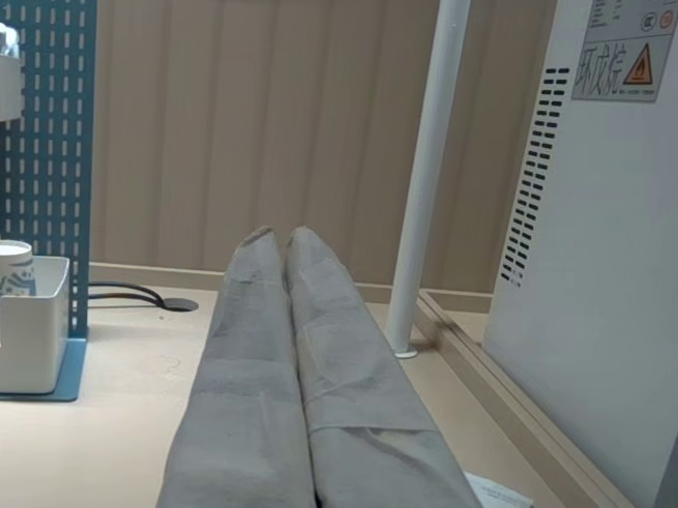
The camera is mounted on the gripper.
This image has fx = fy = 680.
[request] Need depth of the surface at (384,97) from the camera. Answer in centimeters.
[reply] ~100.3 cm
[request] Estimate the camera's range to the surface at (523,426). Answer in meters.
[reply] ~0.686 m
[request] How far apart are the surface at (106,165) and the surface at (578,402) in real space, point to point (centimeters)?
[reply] ~67.3 cm
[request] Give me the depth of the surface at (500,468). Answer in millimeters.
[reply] ~630 mm
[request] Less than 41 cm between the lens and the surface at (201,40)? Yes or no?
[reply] No
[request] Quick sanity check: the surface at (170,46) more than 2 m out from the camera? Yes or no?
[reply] No
